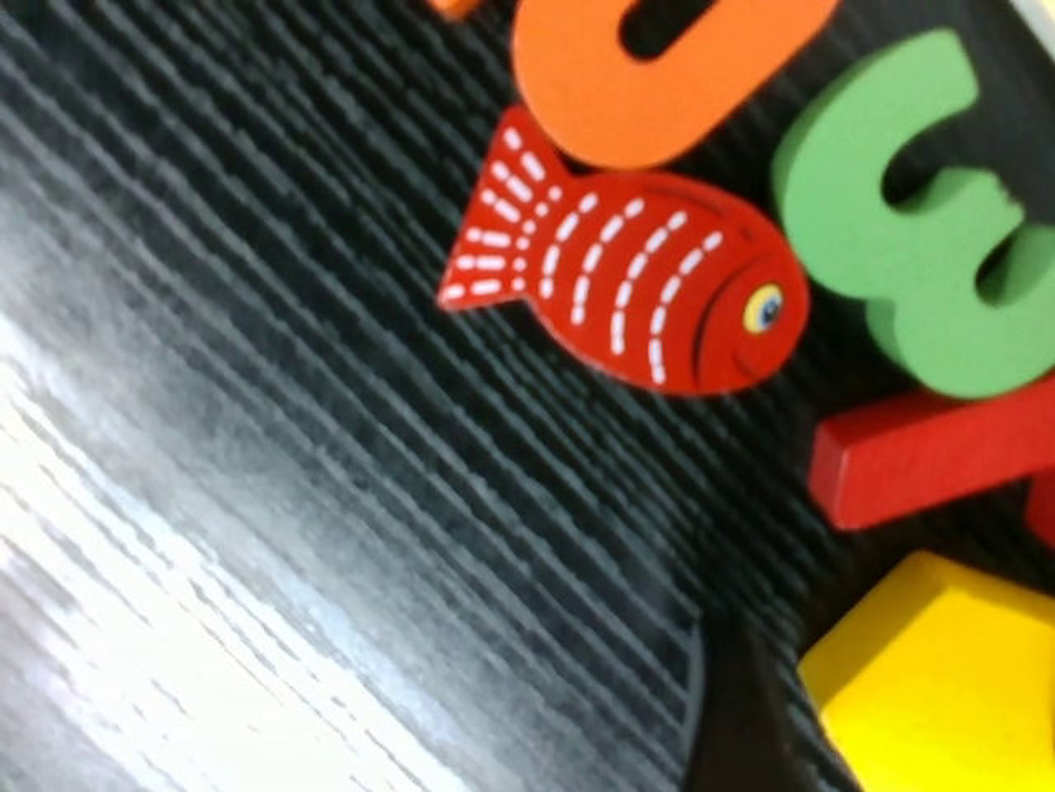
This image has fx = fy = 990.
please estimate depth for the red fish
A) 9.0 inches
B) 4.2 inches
B) 4.2 inches

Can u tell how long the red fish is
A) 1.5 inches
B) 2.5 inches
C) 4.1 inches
A) 1.5 inches

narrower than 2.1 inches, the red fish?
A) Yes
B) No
A) Yes

